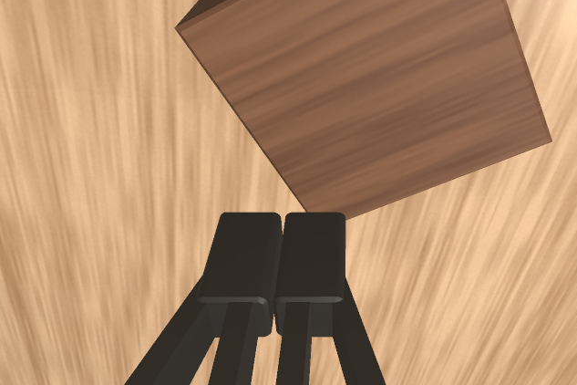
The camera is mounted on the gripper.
Is the pointing axis of your fingers within 38 millimeters of the block?
Yep.

Give the horizontal offset in the image from the fingertips to point 506,333.
Right by 59 millimeters.

How far does the camera sit from the block?
Approximately 80 millimeters.

Say whether the arm needs to shift left or right to align with point 568,302.
Right.

How far in front of the end effector tip, along its axis, is point 568,302?
Approximately 37 millimeters.

How far away does point 506,333 sit from the point where this was shot?
Approximately 162 millimeters.

